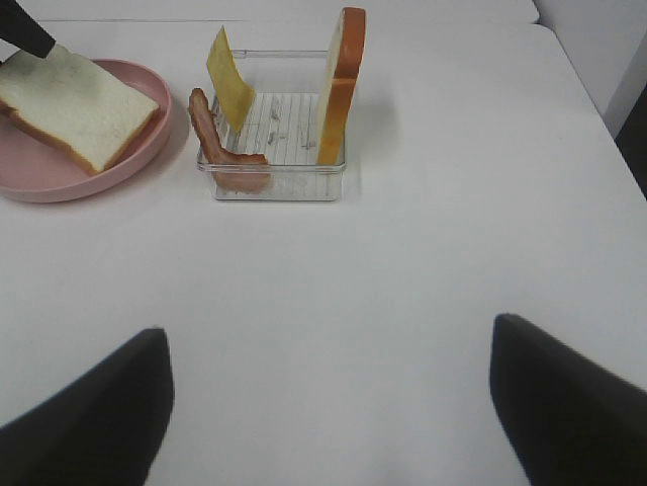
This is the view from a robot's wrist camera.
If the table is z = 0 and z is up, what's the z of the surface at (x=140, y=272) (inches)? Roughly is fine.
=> 0 in
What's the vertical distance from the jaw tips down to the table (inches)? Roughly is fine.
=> 9 in
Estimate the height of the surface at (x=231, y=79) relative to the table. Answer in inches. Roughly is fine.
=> 2 in
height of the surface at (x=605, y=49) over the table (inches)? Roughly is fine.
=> 2 in
